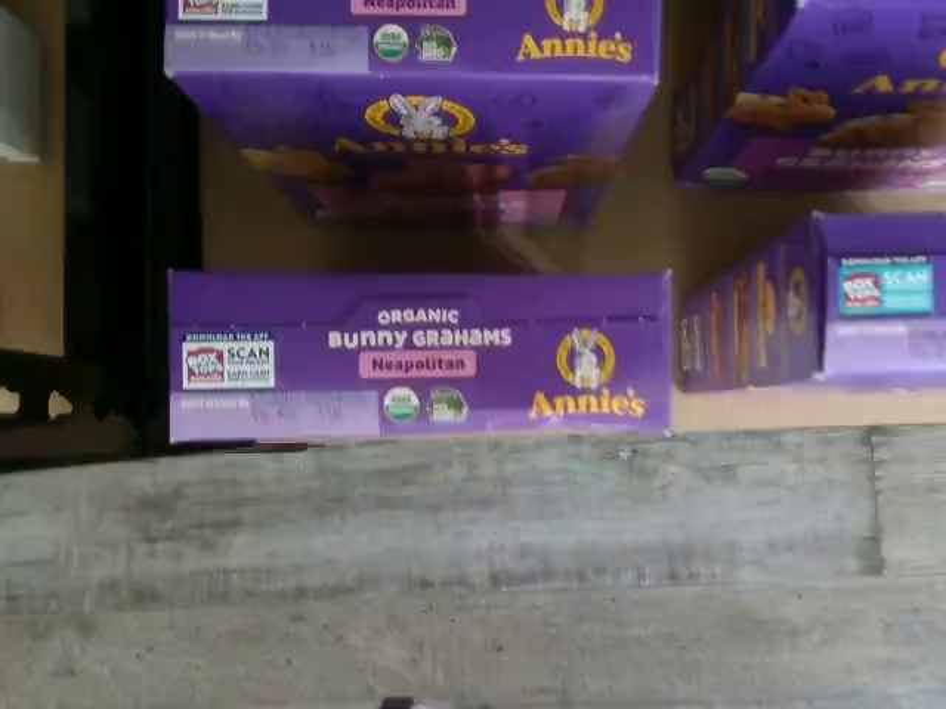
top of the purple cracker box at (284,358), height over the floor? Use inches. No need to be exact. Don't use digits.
Eleven inches.
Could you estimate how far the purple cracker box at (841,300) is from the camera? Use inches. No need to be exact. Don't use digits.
Nine inches.
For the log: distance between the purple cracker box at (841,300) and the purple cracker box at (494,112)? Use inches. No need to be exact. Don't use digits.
Five inches.
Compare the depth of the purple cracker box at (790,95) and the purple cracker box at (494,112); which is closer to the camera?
The purple cracker box at (494,112).
